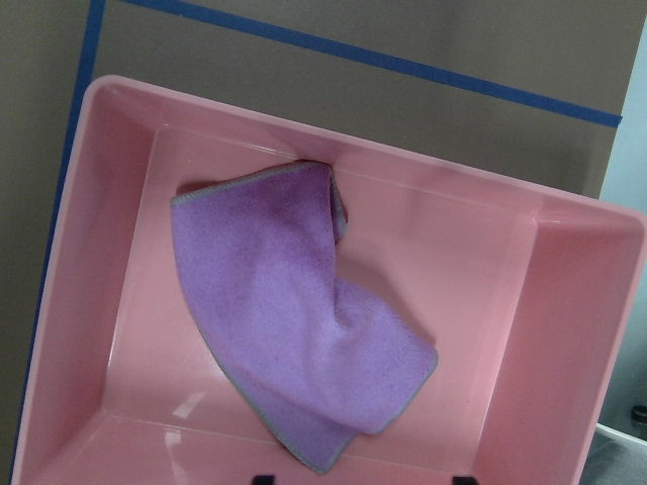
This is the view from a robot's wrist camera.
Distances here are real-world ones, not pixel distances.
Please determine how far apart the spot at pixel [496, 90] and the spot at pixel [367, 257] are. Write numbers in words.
sixteen centimetres

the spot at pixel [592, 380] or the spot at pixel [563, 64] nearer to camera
the spot at pixel [592, 380]

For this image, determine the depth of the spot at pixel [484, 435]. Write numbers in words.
thirty-eight centimetres

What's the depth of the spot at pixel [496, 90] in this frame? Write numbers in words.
thirty-six centimetres

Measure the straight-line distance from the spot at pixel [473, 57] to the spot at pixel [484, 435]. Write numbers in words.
thirty centimetres

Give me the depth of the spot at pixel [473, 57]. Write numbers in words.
thirty-six centimetres

